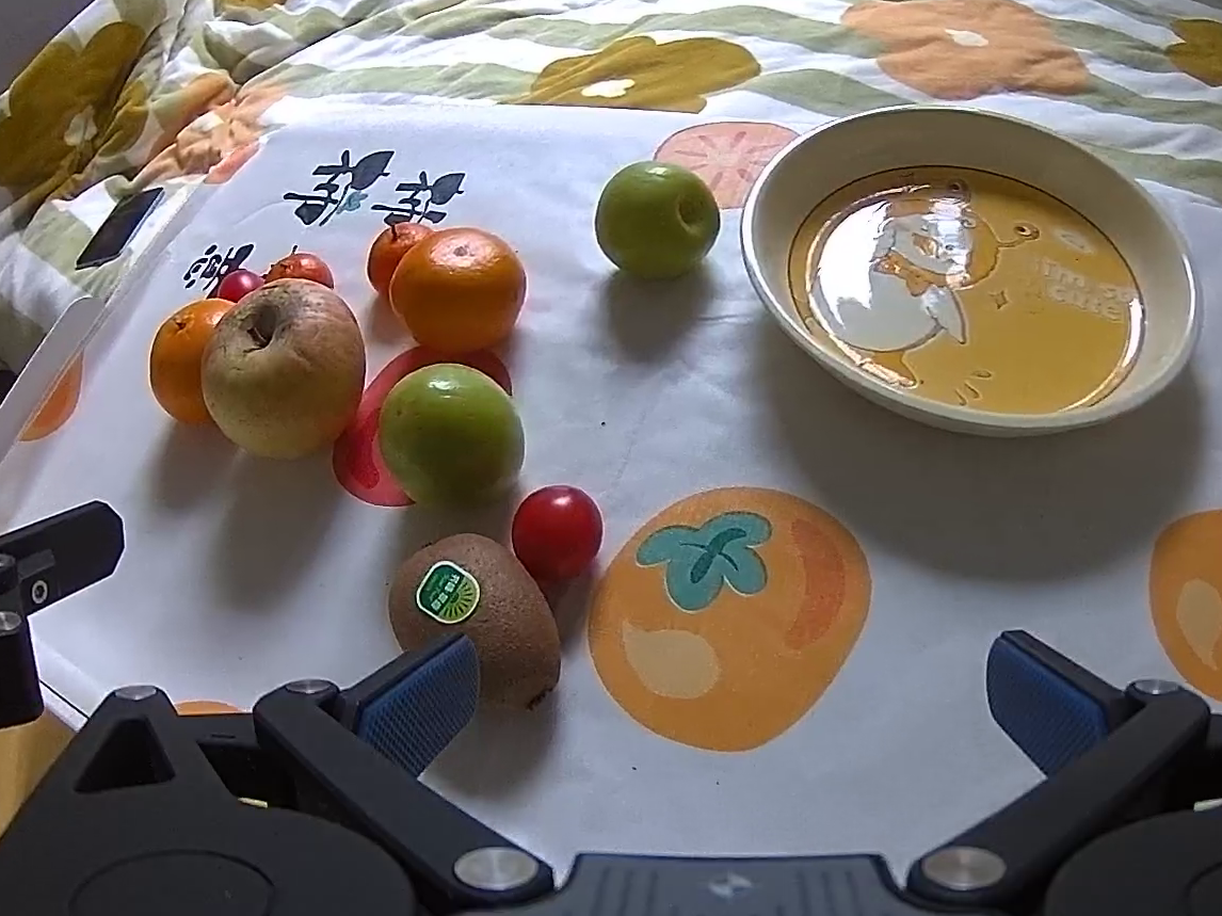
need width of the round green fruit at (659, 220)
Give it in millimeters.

53

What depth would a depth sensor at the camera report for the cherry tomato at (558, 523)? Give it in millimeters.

262

